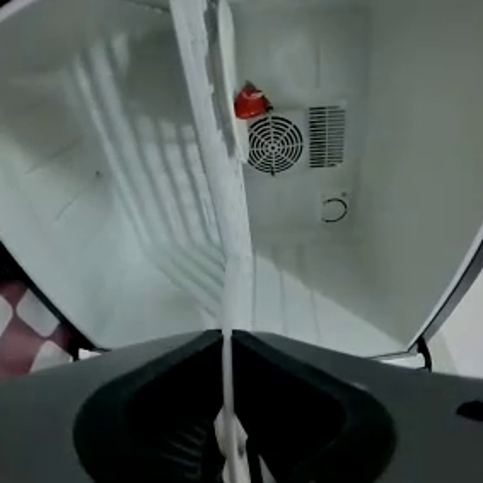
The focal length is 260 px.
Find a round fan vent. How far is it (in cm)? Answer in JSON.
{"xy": [273, 137], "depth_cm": 31.7}
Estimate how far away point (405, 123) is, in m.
0.22
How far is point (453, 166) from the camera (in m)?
0.16
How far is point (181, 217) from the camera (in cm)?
42.0
